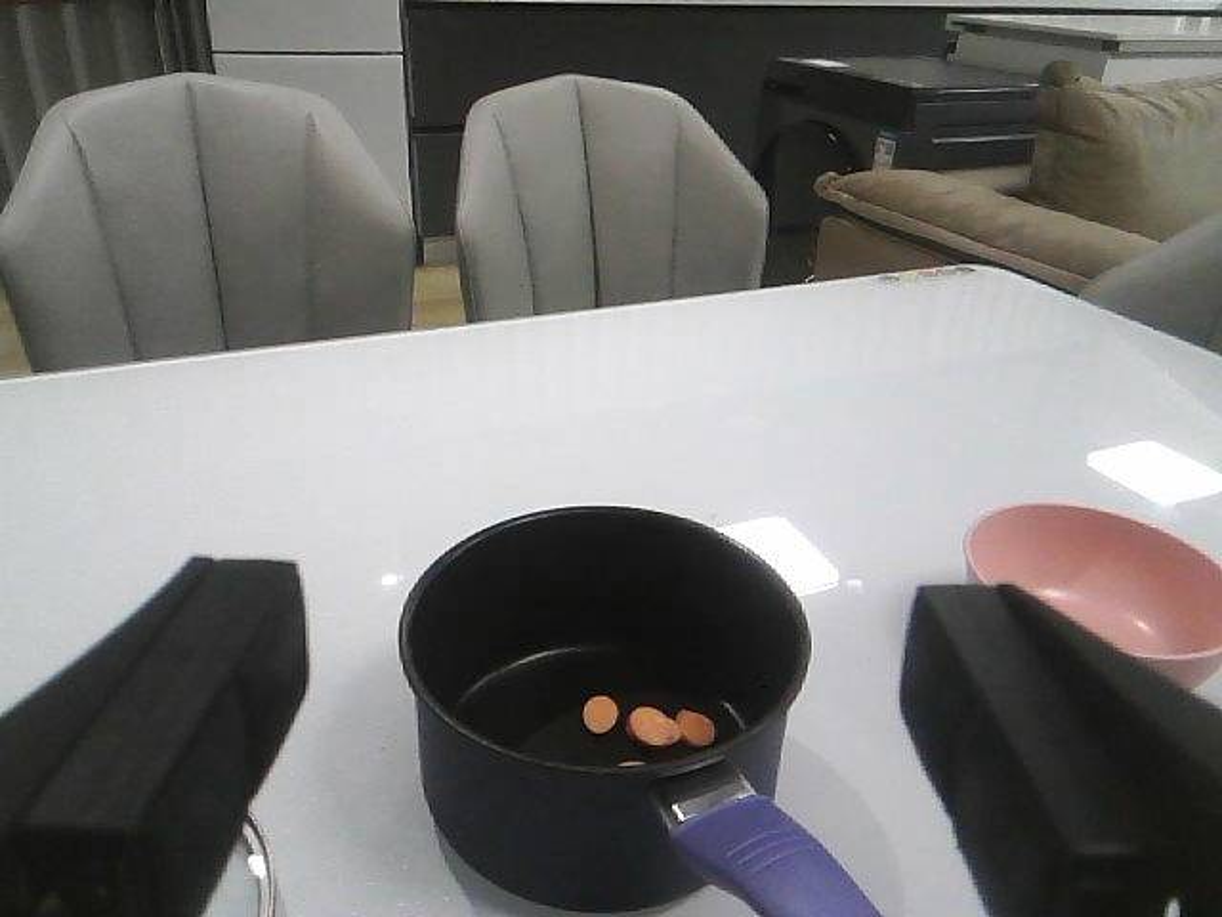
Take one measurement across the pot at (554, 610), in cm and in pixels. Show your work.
Physical size ≈ 14.7 cm
Edge pixels: (421, 762), (792, 699)
Size in pixels = √((792 − 421)² + (762 − 699)²) = 376 px
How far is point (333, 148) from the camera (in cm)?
117.4
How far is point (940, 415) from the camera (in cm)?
75.7
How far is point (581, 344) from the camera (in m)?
0.851
